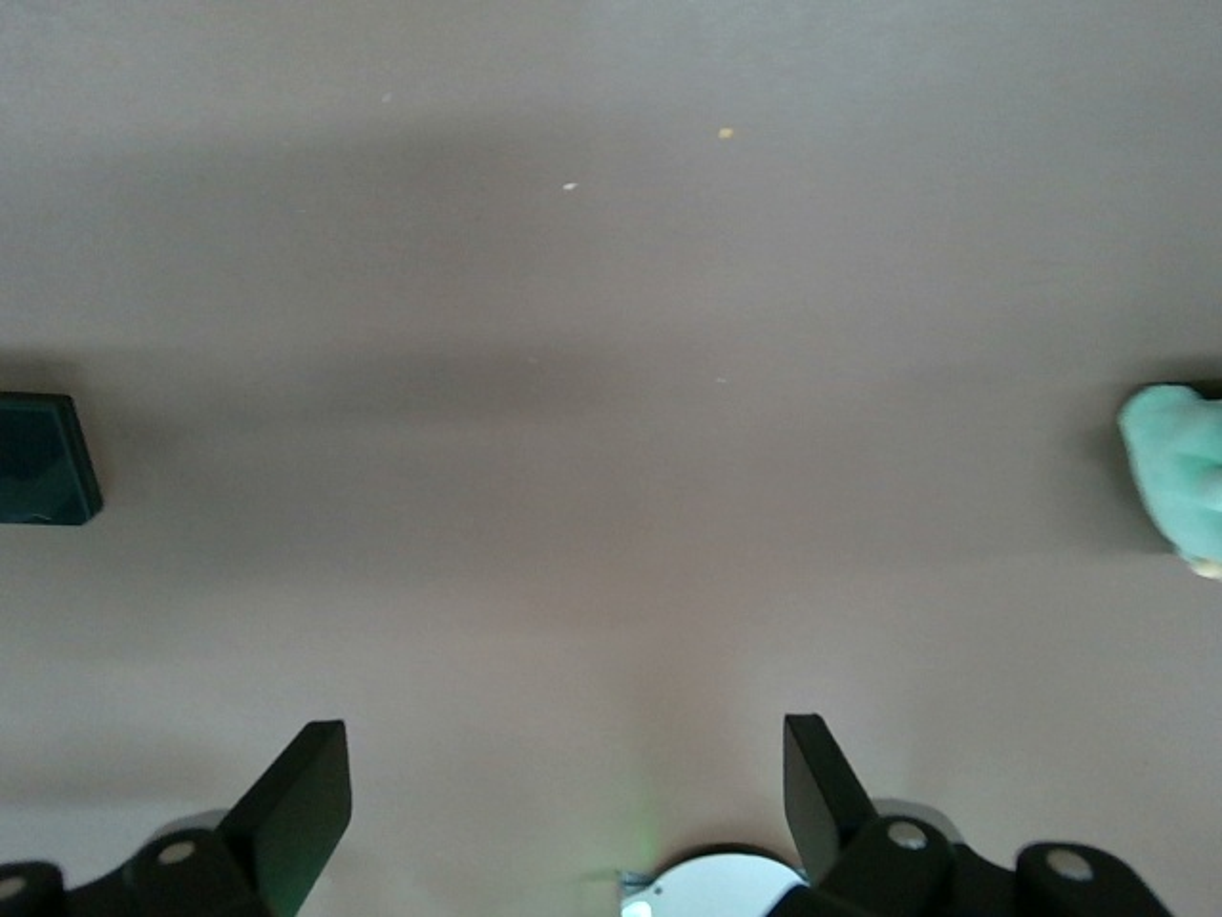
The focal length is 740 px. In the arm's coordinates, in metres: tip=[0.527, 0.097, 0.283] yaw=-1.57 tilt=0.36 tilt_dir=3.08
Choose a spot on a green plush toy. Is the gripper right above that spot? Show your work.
Green plush toy: pixel (1175, 469)
Spot straight below the gripper: (602, 336)
Error right in the picture ~ 0.312 m
Error up in the picture ~ -0.059 m
Picture right, in the arm's axes = (cos(yaw), sin(yaw)) = (cos(-1.57), sin(-1.57)) = (0.001, -1.000)
Picture up, in the arm's axes = (-sin(yaw), cos(yaw)) = (1.000, 0.001)
Move = error right * picture right + error up * picture up = 0.312 * (0.001, -1.000) + (-0.059) * (1.000, 0.001) = (-0.059, -0.312) m
New position = tip + move = (0.527, 0.097) + (-0.059, -0.312) = (0.468, -0.215) m
Distance to move = sqrt((-0.059)**2 + (-0.312)**2) = 0.318 m
Lined up (within 0.02 m)? 0.318 >= 0.02, so no
